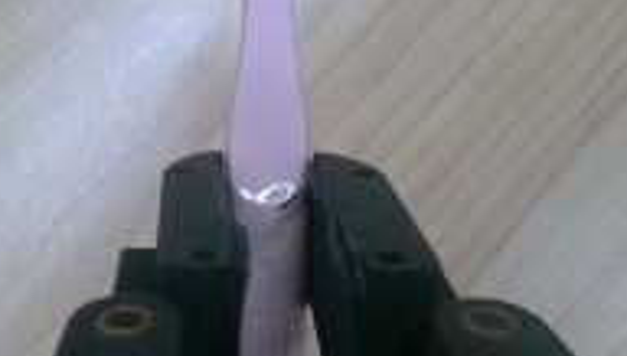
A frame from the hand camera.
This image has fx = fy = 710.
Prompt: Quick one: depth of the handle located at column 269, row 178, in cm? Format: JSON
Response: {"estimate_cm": 10.3}

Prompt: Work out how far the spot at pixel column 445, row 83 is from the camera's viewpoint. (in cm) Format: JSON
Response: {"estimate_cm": 19.7}

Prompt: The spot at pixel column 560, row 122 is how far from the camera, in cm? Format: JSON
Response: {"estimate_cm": 20.3}

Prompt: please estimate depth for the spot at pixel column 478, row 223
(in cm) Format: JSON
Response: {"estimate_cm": 19.4}

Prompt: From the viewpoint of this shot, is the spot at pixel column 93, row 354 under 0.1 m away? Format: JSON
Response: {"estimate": true}

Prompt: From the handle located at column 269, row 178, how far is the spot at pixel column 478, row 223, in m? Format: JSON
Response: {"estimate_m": 0.104}

